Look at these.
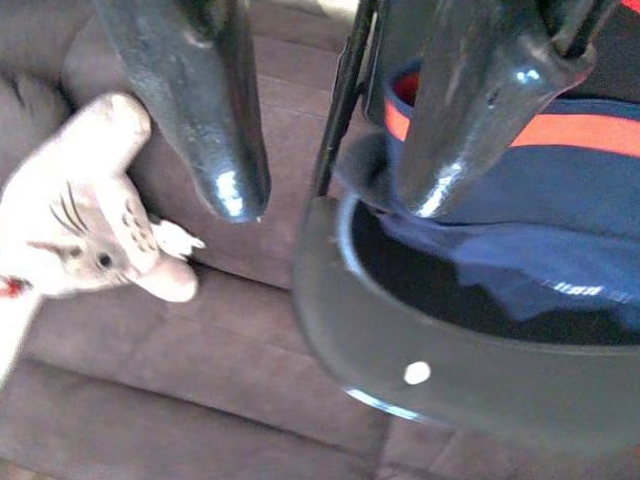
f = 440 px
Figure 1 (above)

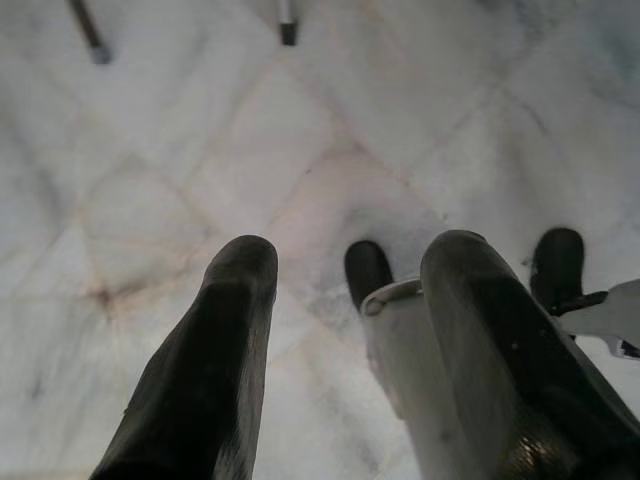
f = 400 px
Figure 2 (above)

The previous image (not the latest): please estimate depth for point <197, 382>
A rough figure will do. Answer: 38 inches.
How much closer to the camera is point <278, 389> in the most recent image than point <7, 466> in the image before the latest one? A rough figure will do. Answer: 13 inches.
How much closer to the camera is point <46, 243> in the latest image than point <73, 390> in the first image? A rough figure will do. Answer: 12 inches.
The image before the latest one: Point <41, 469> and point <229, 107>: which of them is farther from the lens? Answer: Point <41, 469>.
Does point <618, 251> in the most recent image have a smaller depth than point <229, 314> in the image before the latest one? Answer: Yes.
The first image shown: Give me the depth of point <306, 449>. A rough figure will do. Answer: 37 inches.
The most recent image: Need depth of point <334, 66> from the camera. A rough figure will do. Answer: 23 inches.
